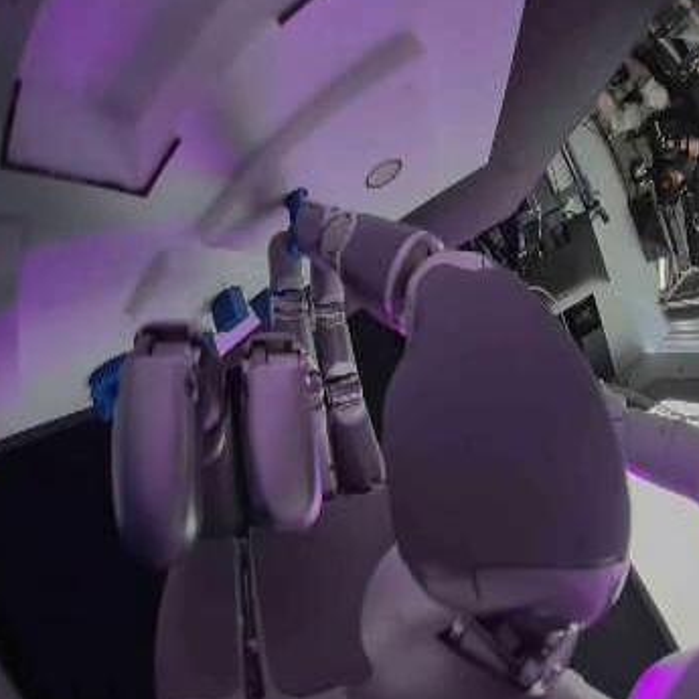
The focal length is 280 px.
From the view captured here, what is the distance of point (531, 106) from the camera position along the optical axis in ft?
0.442

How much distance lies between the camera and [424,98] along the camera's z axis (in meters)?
0.096

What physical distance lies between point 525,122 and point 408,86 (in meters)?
0.144

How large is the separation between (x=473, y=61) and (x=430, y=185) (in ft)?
0.346

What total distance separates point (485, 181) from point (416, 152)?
0.542ft

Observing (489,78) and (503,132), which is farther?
(503,132)

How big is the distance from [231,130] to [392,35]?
0.187ft

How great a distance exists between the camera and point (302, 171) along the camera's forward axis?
0.103 m

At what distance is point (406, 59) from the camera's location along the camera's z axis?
74 millimetres

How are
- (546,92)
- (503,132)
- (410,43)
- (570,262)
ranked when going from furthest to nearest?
(570,262), (503,132), (546,92), (410,43)

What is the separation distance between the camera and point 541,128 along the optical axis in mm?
171

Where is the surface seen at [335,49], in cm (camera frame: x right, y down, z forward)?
(-0.7, -7.1, 6.3)

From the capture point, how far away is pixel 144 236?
9.0cm

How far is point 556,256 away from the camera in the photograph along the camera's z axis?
3.720 ft

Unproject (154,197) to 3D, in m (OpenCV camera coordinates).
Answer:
(-0.070, -0.041, 0.078)

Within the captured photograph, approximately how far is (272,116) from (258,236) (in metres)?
0.062

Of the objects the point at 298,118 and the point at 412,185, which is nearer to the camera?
the point at 298,118

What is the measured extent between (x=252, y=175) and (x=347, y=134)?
39 millimetres

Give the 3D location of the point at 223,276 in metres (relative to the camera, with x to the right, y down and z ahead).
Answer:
(-0.074, -0.033, 0.149)

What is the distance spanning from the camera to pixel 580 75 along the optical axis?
0.107 meters

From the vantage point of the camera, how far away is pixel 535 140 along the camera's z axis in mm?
190

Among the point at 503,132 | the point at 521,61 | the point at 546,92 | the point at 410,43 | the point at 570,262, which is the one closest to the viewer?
the point at 410,43
